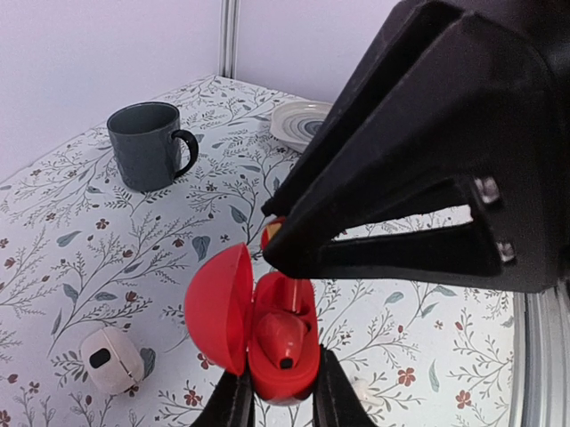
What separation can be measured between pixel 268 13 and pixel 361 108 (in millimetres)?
689

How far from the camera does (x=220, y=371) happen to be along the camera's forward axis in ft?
0.699

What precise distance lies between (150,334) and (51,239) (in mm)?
178

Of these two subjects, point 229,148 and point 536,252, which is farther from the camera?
point 229,148

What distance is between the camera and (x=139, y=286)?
0.259m

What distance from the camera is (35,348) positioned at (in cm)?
18.9

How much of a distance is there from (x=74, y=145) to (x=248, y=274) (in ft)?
1.594

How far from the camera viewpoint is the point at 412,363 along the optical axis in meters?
0.230

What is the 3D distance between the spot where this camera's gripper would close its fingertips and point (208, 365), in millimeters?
153

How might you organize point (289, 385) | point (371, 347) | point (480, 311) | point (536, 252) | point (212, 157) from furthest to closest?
point (212, 157) → point (480, 311) → point (371, 347) → point (289, 385) → point (536, 252)

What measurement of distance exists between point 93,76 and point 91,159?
0.519 feet

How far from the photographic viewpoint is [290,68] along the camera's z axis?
0.663 m

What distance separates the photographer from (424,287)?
0.295 metres

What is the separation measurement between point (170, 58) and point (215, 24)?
0.161 metres

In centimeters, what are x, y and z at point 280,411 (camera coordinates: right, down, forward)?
(-0.1, 15.1, 19.4)

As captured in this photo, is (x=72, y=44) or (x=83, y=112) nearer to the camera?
(x=72, y=44)

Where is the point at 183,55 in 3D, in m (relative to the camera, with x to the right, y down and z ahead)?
(-0.218, -0.343, 0.592)

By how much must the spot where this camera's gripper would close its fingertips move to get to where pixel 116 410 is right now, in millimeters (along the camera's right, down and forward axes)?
(-126, 101, 79)

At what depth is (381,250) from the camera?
0.254 feet

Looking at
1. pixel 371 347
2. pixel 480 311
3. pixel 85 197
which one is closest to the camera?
pixel 371 347

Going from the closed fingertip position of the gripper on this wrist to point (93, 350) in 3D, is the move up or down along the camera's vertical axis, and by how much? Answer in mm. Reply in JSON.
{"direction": "down", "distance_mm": 55}

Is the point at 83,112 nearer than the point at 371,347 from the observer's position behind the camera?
No

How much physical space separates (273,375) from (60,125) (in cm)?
52.8

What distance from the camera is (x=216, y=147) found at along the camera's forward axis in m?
0.448

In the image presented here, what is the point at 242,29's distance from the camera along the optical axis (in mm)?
656

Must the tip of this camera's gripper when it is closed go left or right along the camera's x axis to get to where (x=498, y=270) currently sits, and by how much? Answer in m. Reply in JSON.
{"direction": "right", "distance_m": 0.051}

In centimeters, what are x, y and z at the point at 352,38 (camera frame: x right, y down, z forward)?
(14.6, -35.7, 55.5)
